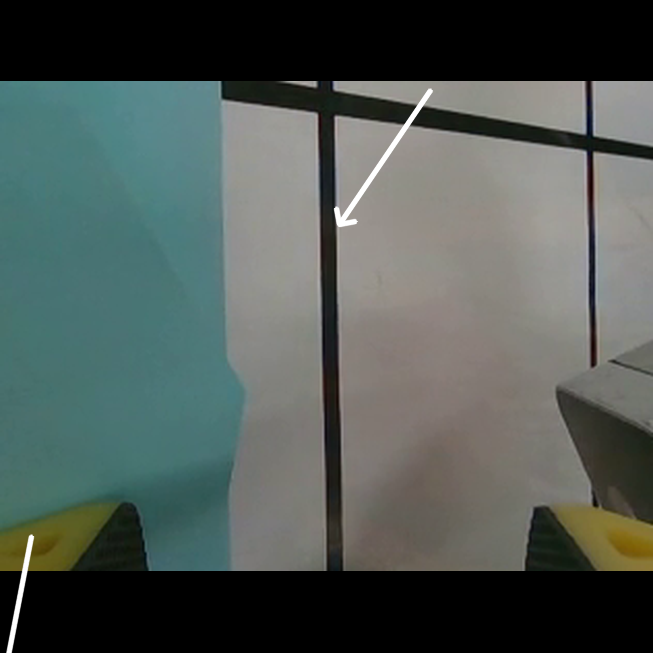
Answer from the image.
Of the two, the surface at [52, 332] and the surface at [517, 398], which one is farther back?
the surface at [517, 398]
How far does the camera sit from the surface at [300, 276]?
127 mm
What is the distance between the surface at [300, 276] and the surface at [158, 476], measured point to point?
37 mm
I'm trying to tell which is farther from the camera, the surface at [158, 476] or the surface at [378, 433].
the surface at [378, 433]
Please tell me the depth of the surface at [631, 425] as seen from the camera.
125 mm
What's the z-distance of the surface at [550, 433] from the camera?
193 mm
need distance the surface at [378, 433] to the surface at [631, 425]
42 mm
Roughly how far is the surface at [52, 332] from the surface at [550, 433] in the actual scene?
131 mm
